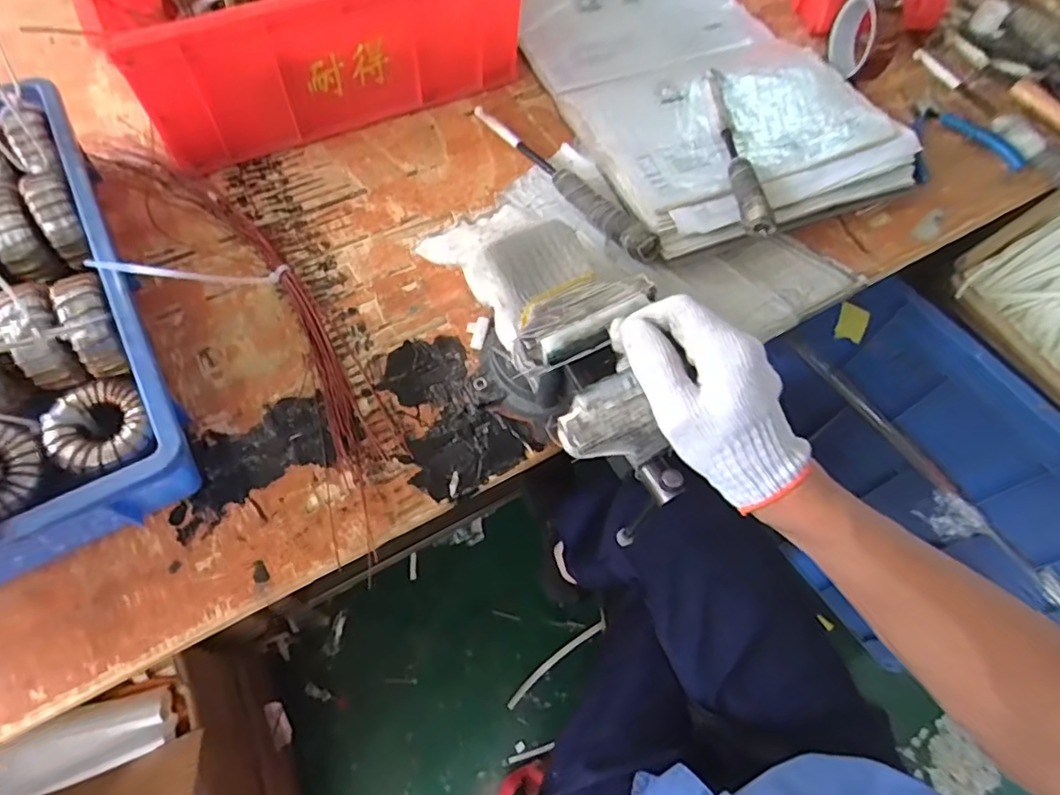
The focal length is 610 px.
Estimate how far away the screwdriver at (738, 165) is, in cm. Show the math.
Edges: (708, 70), (763, 235)
Physical size across the line of sight ~ 17.6 cm
Size in the image = sqrt((763 - 708)**2 + (235 - 70)**2) = 174 px
Depth = focal length * physical size / size in the image = 610 * 17.6 / 174 = 61.7 cm
